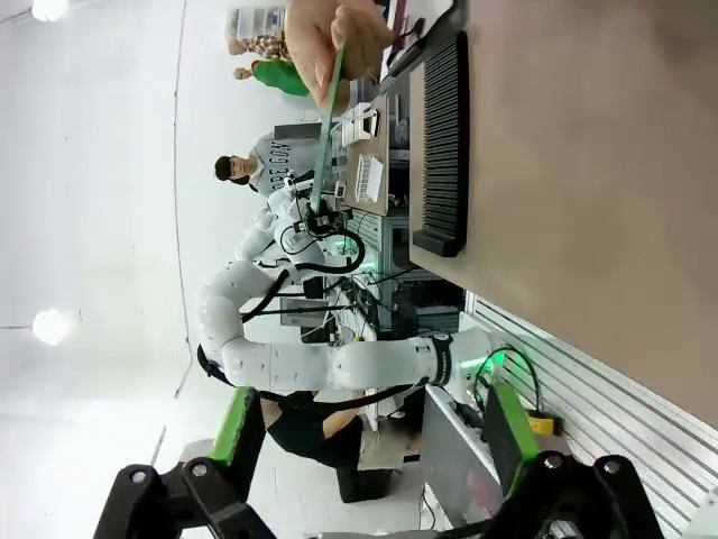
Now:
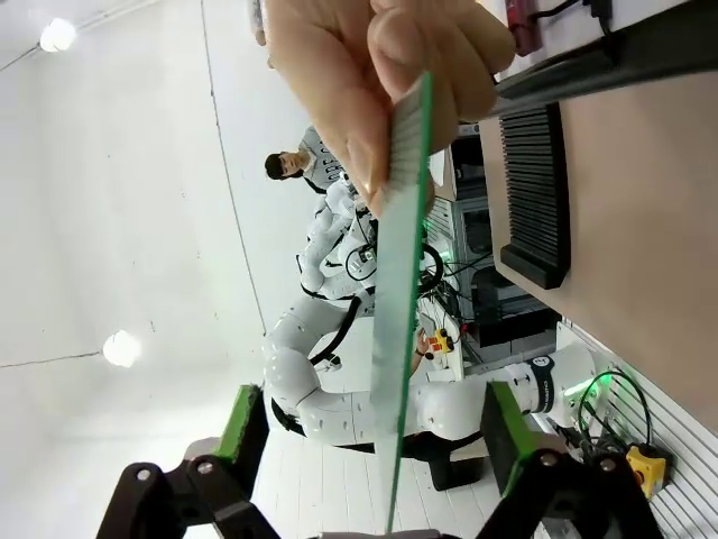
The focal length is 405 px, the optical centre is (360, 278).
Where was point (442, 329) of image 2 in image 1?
[360, 337]
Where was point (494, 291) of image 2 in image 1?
[413, 307]
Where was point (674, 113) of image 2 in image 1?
[544, 108]
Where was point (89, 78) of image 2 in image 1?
[64, 55]
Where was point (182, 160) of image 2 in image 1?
[135, 153]
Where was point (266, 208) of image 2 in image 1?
[207, 214]
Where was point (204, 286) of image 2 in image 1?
[136, 282]
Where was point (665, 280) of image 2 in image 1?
[533, 233]
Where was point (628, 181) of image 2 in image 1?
[511, 163]
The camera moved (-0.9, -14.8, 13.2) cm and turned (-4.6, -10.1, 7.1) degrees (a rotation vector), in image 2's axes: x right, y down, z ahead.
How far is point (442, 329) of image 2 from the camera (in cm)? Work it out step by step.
Same point in image 1: (360, 337)
Lens distortion: small
Corrected for the turn = (360, 337) rotated by (4.6, 10.1, -7.1) degrees = (437, 300)
Parallax in y = 300 - 329 = -29 px
Pixels from centre = 300 - 278 = 22 px
Depth = (focal length * move down - pixels from centre * move ahead) / parallax = (405 * (-14.8) - 22 * 13.2) / (-29) = (-5994 - 290.4) / (-29) = -6284.4 / (-29) = 216.7 cm
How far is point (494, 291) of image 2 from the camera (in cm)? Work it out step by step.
Same point in image 1: (413, 307)
Lens distortion: small
Corrected for the turn = (413, 307) rotated by (4.6, 10.1, -7.1) degrees = (489, 263)
Parallax in y = 263 - 291 = -28 px
Pixels from centre = 263 - 278 = -15 px
Depth = (focal length * move down - pixels from centre * move ahead) / parallax = (405 * (-14.8) - (-15) * 13.2) / (-28) = (-5994 - (-198)) / (-28) = -5796 / (-28) = 207.0 cm
